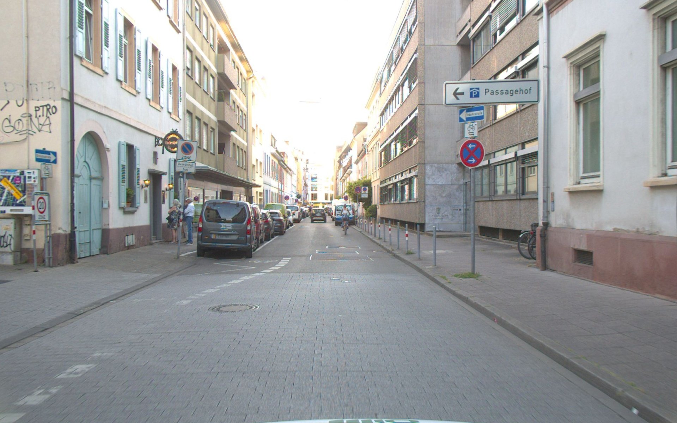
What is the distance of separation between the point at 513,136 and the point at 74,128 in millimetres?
14942

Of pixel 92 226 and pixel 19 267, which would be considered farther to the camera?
pixel 92 226

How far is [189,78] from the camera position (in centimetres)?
2705

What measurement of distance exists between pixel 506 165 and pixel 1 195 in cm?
1695

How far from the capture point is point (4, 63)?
13.8 m

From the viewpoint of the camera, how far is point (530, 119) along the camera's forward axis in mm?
19593

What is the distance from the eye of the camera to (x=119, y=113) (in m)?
17.6

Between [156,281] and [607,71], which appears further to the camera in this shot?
[156,281]

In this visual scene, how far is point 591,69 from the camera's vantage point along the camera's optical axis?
38.8ft

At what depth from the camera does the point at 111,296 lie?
1039cm

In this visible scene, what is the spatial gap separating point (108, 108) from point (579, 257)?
1341 centimetres

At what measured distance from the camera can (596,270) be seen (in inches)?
422

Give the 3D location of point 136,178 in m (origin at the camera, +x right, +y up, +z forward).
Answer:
(-7.01, 0.95, 19.22)

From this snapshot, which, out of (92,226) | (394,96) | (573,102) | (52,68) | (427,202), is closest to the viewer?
(573,102)

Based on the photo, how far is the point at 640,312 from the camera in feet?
24.5

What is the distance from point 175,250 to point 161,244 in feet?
9.74

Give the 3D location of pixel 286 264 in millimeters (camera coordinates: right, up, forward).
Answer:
(-1597, -1490, 15755)

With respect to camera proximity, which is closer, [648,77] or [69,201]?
[648,77]

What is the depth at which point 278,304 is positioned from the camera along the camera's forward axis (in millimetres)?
9127

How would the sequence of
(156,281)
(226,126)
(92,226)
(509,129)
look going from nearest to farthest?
(156,281)
(92,226)
(509,129)
(226,126)

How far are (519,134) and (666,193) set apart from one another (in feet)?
41.2

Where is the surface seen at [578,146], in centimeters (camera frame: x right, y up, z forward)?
(485, 121, 1176)

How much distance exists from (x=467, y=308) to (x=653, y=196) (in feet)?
11.0
